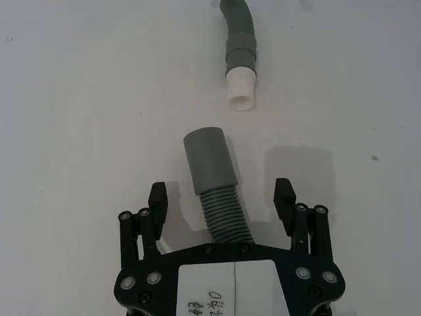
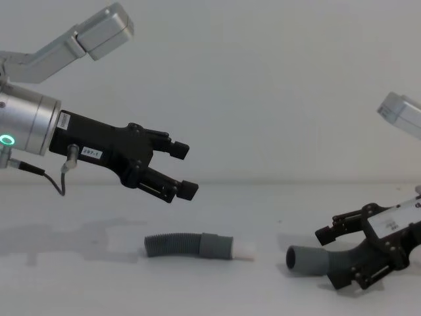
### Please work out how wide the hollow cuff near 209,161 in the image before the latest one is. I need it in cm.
2.7 cm

